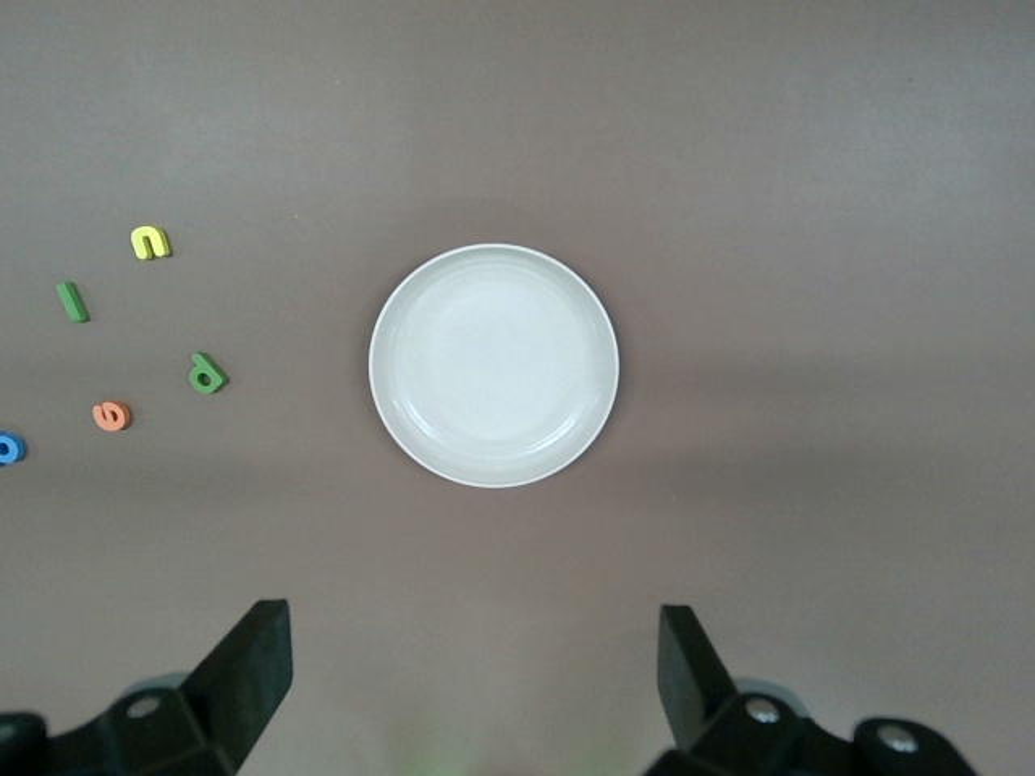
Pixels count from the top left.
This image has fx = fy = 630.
Estimate the beige plate @ (494, 366)'s real width, not how big it looks in the image. Use a full sentence.
Edge to edge, the beige plate @ (494, 366) spans 20.0 centimeters.
